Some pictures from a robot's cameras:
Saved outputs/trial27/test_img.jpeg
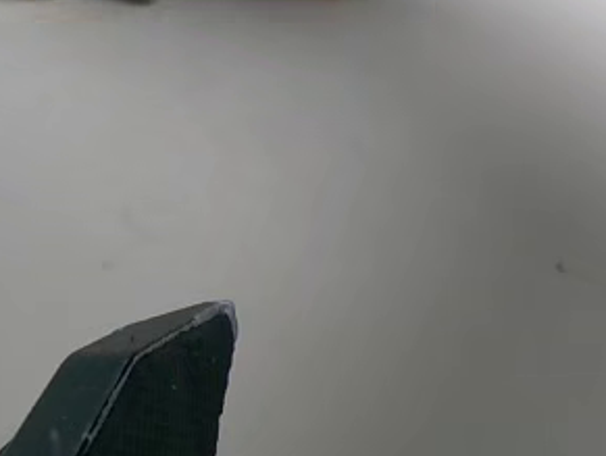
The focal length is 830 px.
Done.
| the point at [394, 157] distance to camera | 220 mm. |
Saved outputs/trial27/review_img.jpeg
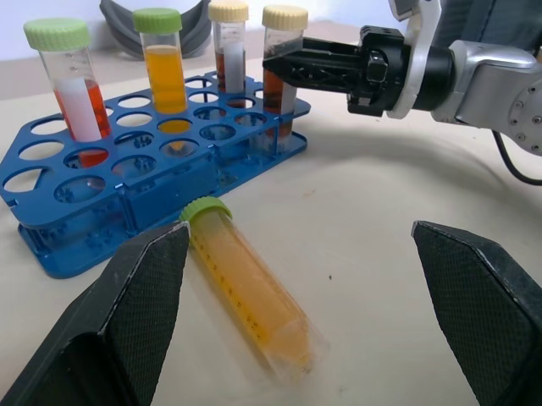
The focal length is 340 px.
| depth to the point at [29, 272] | 204 mm. |
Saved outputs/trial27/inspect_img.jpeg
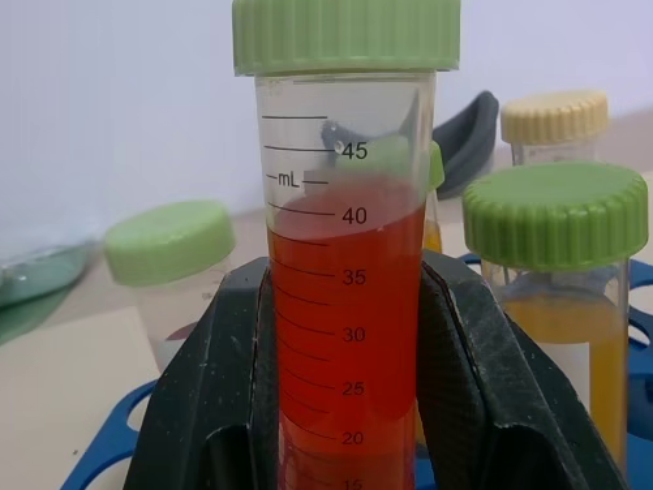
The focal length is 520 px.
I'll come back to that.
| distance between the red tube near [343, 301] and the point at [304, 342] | 11 mm. |
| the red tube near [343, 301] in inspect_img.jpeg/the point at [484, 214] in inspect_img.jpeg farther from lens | The point at [484, 214] in inspect_img.jpeg. |
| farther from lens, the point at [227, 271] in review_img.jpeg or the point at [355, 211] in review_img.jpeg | The point at [355, 211] in review_img.jpeg. |
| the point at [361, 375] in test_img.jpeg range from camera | 162 mm. |
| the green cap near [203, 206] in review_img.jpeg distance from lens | 211 mm. |
